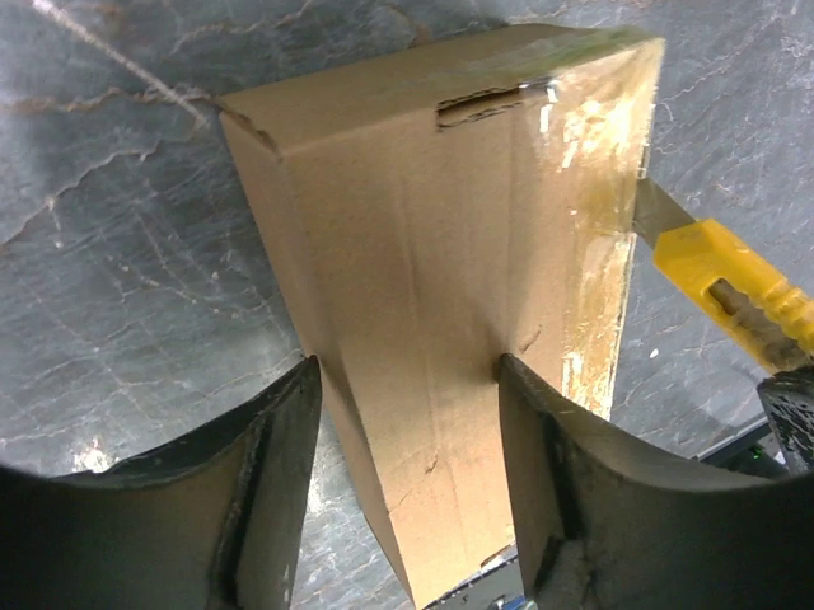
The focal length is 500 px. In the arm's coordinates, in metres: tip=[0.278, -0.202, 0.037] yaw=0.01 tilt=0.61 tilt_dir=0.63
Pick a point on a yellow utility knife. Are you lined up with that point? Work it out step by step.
Yellow utility knife: at (747, 298)
Where the gripper would land if it went straight down: (407, 371)
Error right in the image ≈ 0.062 m
Error up in the image ≈ 0.033 m
Image right, in the arm's axes = (cos(yaw), sin(yaw)) = (cos(0.01), sin(0.01)) = (1.000, 0.010)
Image up, in the arm's axes = (-sin(yaw), cos(yaw)) = (-0.010, 1.000)
Move = error right · image right + error up · image up = 0.062 · (1.000, 0.010) + 0.033 · (-0.010, 1.000) = (0.062, 0.034) m
New position = tip + move = (0.278, -0.202) + (0.062, 0.034) = (0.340, -0.168) m
Length of the move = √(0.062² + 0.034²) = 0.071 m
Lined up (within 0.02 m)? 0.071 ≥ 0.02, so no
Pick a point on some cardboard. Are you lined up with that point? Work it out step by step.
Cardboard: at (439, 189)
Where the gripper would land if it went straight down: (407, 371)
Error right in the image ≈ -0.003 m
Error up in the image ≈ 0.061 m
Image right, in the arm's axes = (cos(yaw), sin(yaw)) = (cos(0.01), sin(0.01)) = (1.000, 0.010)
Image up, in the arm's axes = (-sin(yaw), cos(yaw)) = (-0.010, 1.000)
Move = error right · image right + error up · image up = -0.003 · (1.000, 0.010) + 0.061 · (-0.010, 1.000) = (-0.004, 0.061) m
New position = tip + move = (0.278, -0.202) + (-0.004, 0.061) = (0.274, -0.141) m
Length of the move = √((-0.004)² + 0.061²) = 0.061 m
Lined up (within 0.02 m)? 0.061 ≥ 0.02, so no
